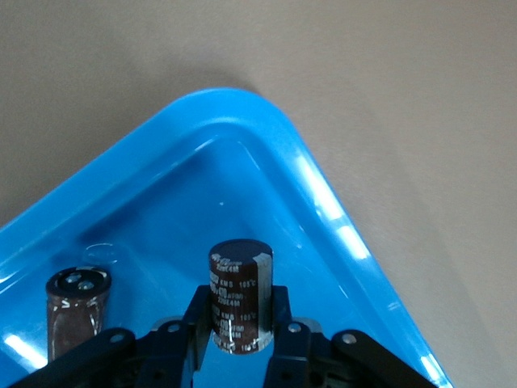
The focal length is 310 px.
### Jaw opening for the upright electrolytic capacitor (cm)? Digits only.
2.7

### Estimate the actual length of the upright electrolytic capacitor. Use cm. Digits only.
5.1

